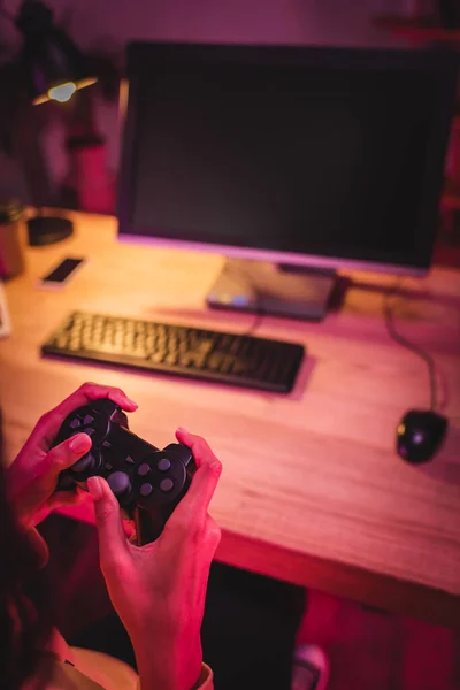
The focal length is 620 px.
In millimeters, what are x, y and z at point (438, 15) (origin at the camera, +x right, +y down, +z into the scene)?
(719, -1135, 2131)

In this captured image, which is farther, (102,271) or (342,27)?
(342,27)

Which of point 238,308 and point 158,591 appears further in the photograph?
point 238,308

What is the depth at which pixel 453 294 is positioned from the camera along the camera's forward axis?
1165 mm

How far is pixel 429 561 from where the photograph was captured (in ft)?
2.33

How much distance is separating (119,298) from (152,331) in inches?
7.5

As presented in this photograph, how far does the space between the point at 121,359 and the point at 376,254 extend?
1.50ft

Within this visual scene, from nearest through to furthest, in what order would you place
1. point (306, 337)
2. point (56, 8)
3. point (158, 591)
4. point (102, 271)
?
point (158, 591), point (306, 337), point (102, 271), point (56, 8)

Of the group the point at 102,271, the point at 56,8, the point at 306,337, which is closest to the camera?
the point at 306,337

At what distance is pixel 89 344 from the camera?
3.39ft

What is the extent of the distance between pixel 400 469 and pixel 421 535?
0.10 m

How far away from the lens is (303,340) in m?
1.06

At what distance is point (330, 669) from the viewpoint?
50.8 inches

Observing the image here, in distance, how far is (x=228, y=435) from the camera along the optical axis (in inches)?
34.8

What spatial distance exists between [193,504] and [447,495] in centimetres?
36

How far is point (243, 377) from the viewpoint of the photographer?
0.96m

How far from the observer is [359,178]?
103 centimetres

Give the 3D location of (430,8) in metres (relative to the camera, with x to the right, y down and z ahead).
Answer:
(0.72, -1.20, 2.21)

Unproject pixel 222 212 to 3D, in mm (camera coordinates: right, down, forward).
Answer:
(-13, -238, 1110)

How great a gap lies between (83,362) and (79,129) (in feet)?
4.72

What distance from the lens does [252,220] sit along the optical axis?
109 cm

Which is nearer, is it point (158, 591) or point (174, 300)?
point (158, 591)

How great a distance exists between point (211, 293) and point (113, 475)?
0.56m
